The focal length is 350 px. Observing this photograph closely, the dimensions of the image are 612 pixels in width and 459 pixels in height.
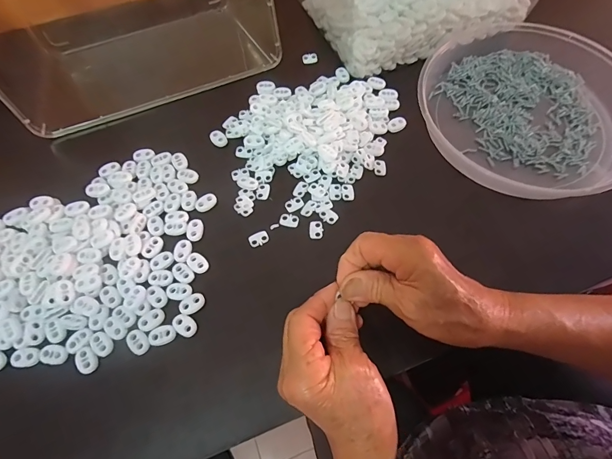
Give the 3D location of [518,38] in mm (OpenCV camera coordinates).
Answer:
(270, -243, 438)

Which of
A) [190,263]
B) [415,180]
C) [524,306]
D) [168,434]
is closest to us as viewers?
[524,306]

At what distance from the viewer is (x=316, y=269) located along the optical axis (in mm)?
336

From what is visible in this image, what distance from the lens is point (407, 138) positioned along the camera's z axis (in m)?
0.39

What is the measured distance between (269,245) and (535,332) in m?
0.23

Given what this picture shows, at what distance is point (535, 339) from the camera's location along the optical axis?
0.758 ft

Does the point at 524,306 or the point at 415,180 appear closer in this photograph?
the point at 524,306

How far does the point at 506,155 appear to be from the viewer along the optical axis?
0.38 m

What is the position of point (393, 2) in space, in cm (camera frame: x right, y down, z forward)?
(10.4, -26.9, 41.4)

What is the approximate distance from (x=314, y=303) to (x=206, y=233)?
15.2 centimetres

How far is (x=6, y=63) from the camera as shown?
17.77 inches

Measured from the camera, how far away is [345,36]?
1.357ft

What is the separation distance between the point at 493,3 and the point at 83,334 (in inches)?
22.11

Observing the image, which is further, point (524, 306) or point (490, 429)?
point (490, 429)

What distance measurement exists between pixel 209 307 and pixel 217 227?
0.261ft

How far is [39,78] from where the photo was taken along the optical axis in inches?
18.58

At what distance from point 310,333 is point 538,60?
1.438 ft

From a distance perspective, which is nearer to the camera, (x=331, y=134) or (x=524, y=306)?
(x=524, y=306)

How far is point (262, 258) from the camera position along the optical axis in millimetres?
336

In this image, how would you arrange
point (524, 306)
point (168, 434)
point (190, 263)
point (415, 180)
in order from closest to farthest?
1. point (524, 306)
2. point (168, 434)
3. point (190, 263)
4. point (415, 180)

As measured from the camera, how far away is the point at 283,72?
1.462 ft

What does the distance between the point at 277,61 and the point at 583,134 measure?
0.36m

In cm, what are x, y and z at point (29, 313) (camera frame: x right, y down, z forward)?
(-24.2, 7.3, 31.5)
